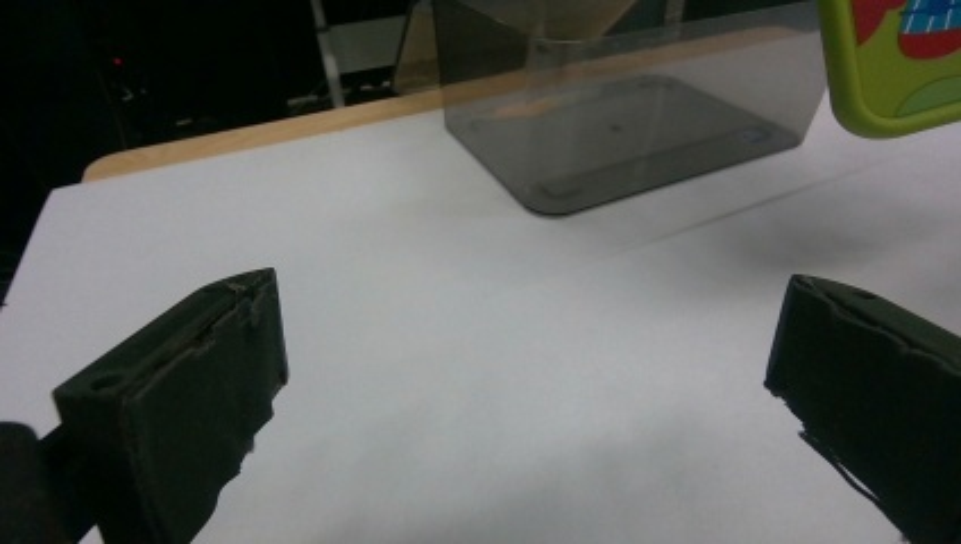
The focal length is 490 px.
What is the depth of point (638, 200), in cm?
30.2
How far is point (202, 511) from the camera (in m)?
0.062
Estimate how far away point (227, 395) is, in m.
0.068
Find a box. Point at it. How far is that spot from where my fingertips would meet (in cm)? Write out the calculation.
Where the fingertips would meet: pixel (522, 305), depth ≈ 11.4 cm
Box: pixel (601, 107), depth ≈ 25.4 cm
Ahead = object depth - fingertip depth = 25.4 - 11.4 = 14.0 cm
Right of the fingertips ≈ 5.3 cm
Down from the fingertips ≈ -9.3 cm
Total distance = sqrt(ahead^2 + right^2 + down^2) = sqrt(14.0^2 + 5.3^2 + (-9.3)^2) = 17.6 cm
